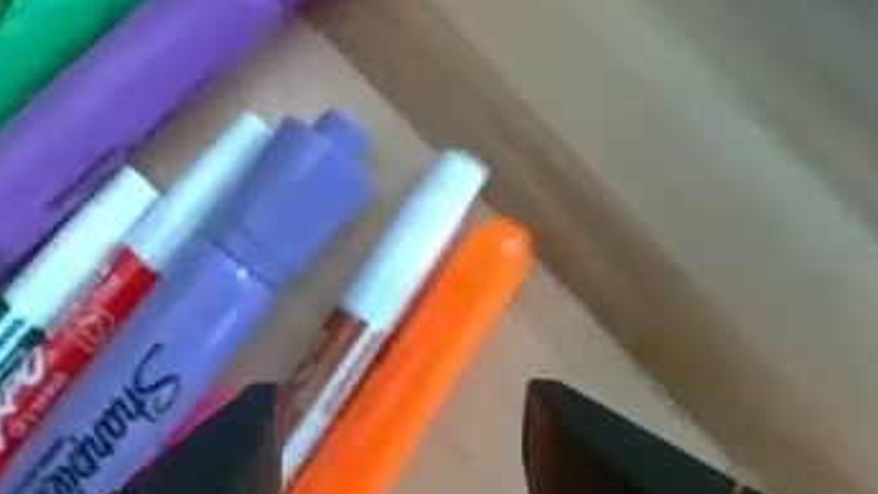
<question>How far sideways must you move the gripper to be aligned with the orange marker @ x=380, y=426?</question>
<answer>Left 0.4 centimeters</answer>
<question>In the end effector's frame, what's the up/down move from the current aim to the orange marker @ x=380, y=426?</question>
<answer>Down 1.5 centimeters</answer>
<question>How far in the gripper's pointing direction does the orange marker @ x=380, y=426 lie beyond the fingertips?</question>
<answer>2.1 centimeters</answer>
